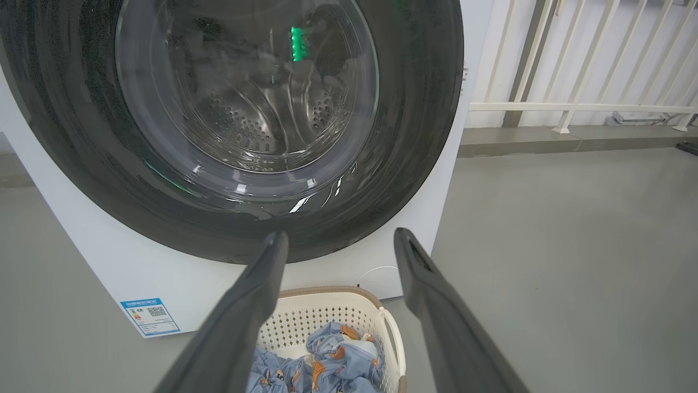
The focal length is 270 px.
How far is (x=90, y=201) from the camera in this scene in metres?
0.332

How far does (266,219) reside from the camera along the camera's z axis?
379mm

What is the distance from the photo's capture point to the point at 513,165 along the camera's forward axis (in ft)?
4.043

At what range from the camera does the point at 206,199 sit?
0.359 metres

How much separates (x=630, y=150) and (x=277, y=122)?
6.354ft

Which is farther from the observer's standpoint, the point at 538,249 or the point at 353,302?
the point at 538,249

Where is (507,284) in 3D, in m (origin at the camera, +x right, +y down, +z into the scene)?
(0.385, 0.225, 0.647)

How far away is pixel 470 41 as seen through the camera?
0.334 metres

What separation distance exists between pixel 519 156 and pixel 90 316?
5.393ft

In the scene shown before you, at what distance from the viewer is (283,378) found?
0.414 m

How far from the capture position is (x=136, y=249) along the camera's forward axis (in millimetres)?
380

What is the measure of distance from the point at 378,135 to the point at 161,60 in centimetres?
27.1

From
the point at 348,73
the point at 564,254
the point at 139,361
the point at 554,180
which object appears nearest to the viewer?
the point at 348,73

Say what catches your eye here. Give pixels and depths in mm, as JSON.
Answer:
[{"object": "cream railing", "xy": [572, 106], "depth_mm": 1377}, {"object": "basket", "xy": [327, 313], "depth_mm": 488}, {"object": "door", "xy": [414, 137], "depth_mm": 345}]

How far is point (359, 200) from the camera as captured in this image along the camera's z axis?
382mm

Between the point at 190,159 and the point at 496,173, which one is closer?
the point at 190,159

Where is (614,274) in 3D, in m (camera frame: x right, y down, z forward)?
(0.694, 0.216, 0.671)

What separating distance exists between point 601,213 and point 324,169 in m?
1.048
